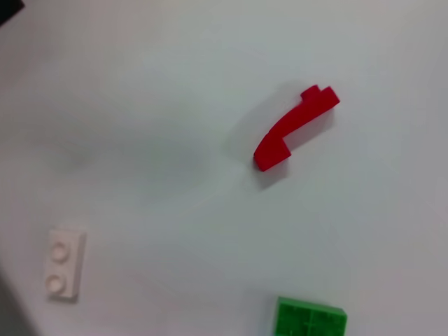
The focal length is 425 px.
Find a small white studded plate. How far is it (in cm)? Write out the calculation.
Pixel: (64, 264)
Edge pixels: (46, 263), (81, 267)
Span in the image = √((81 - 46)² + (267 - 263)²) = 35 px
Actual span ≈ 1.7 cm
Distance = focal length × actual span / span in the image = 425 × 1.7 / 35 = 20.6 cm
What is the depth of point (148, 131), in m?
0.212
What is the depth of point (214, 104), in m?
0.210
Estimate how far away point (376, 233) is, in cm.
20.5
